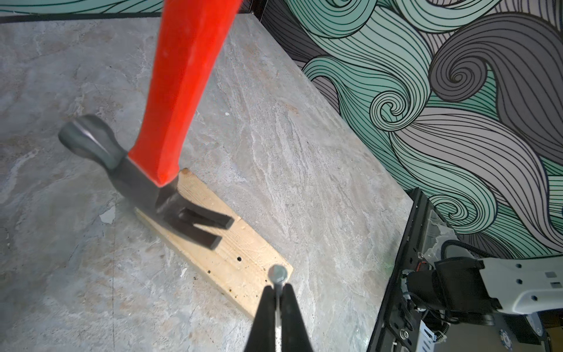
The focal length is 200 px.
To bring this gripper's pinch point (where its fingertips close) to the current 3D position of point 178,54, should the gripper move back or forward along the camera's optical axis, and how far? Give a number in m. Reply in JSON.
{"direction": "back", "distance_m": 0.020}

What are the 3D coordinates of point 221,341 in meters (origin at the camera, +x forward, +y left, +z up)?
(0.244, 0.070, -0.187)

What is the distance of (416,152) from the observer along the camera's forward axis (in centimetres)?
57.7

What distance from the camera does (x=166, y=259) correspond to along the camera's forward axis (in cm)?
25.3

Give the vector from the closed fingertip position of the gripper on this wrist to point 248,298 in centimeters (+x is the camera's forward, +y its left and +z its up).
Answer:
(14.5, 3.5, -8.4)

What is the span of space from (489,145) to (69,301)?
2.643 feet

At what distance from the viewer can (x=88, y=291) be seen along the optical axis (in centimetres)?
21.1

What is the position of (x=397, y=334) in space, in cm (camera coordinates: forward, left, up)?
(35.1, -21.3, -25.9)

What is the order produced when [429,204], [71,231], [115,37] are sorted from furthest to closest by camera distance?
[429,204] > [115,37] > [71,231]

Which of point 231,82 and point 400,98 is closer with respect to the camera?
point 231,82

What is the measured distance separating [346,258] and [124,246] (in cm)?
35.4

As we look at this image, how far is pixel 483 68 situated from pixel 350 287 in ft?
1.709

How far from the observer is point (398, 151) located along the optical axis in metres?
0.602

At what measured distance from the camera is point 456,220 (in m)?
0.597

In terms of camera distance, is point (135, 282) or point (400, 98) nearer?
point (135, 282)

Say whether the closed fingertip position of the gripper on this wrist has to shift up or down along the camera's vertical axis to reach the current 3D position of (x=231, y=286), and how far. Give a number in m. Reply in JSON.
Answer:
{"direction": "down", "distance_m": 0.070}

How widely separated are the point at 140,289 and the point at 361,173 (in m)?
0.492

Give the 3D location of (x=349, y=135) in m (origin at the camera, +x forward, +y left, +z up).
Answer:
(0.559, -0.204, 0.116)

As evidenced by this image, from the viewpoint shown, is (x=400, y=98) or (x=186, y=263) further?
(x=400, y=98)

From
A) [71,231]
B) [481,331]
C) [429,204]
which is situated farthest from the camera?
[429,204]

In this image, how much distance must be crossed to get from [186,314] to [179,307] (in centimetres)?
1.1

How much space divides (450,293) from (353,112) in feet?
1.583

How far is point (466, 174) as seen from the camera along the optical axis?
53.1 centimetres

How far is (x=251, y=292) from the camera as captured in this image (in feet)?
0.800

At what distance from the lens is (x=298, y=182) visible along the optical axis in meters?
0.404

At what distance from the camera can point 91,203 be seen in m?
0.245

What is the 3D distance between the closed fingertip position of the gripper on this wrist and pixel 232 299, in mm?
172
